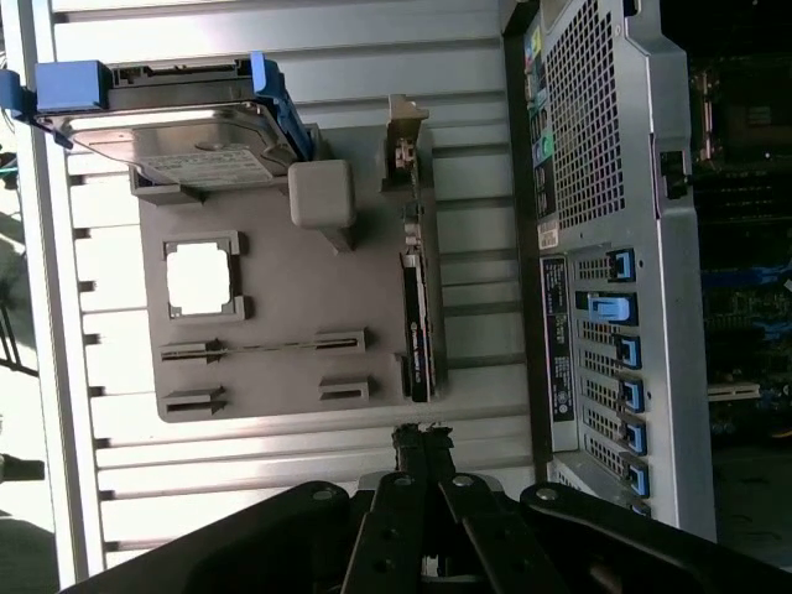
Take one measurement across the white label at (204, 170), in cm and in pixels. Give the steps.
True size: about 6.4 cm
Opposite edges: (160, 174), (262, 165)
Size in the image = sqrt((262 - 160)^2 + (174 - 165)^2) = 102 px
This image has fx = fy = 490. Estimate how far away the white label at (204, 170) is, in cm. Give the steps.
Depth = focal length * true size / size in the image = 490 * 6.4 / 102 = 30.7 cm
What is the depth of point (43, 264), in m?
0.362
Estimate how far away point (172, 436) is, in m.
0.373
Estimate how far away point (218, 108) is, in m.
0.211
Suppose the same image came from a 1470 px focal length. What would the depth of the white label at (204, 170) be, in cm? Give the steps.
Depth = focal length * true size / size in the image = 1470 * 6.4 / 102 = 92.2 cm
